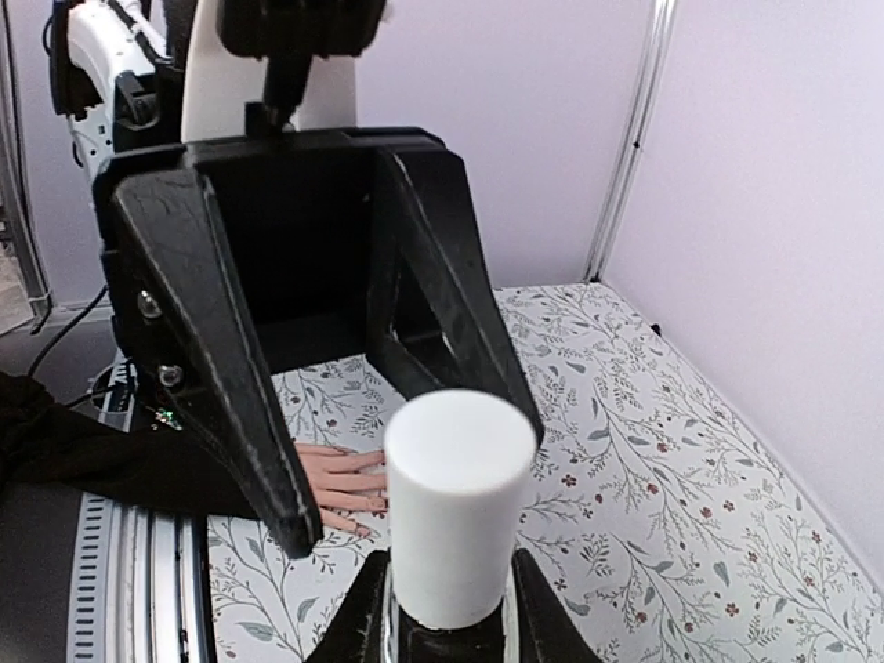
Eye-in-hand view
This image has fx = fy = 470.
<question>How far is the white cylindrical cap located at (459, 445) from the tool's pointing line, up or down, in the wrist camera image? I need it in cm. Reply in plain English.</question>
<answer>Should be 5.8 centimetres up.</answer>
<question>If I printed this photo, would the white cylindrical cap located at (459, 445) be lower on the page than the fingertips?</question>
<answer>No.</answer>
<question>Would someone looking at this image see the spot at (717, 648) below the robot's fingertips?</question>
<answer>Yes.</answer>
